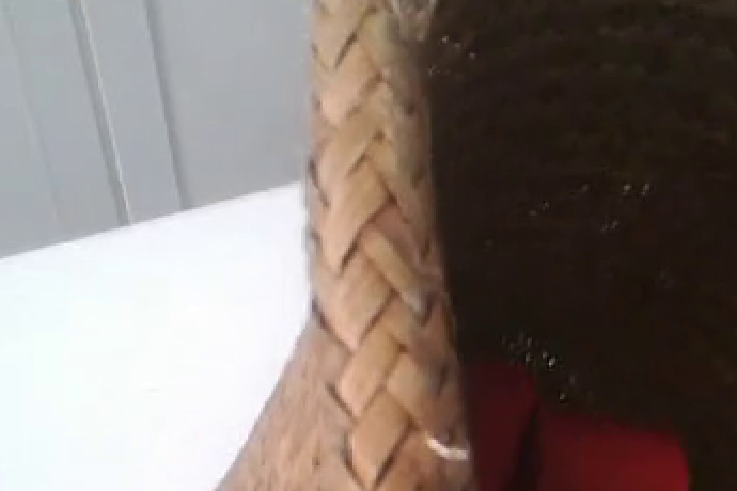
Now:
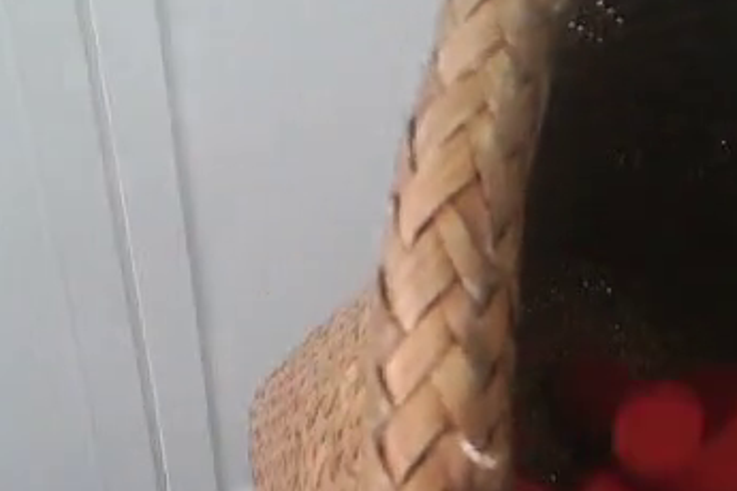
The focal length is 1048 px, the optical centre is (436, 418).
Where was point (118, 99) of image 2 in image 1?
out of view
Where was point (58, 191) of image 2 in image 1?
out of view
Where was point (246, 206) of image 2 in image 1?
out of view
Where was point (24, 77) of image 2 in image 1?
out of view
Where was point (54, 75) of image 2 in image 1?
out of view
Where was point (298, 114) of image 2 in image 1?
out of view
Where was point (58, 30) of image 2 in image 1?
out of view
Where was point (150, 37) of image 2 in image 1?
out of view
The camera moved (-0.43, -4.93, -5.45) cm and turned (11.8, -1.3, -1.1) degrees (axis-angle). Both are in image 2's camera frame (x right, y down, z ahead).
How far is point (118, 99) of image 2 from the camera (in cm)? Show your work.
In image 1: out of view, so can't triangulate
Depth: about 82.4 cm
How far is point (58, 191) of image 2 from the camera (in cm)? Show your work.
In image 1: out of view, so can't triangulate
Depth: about 82.9 cm
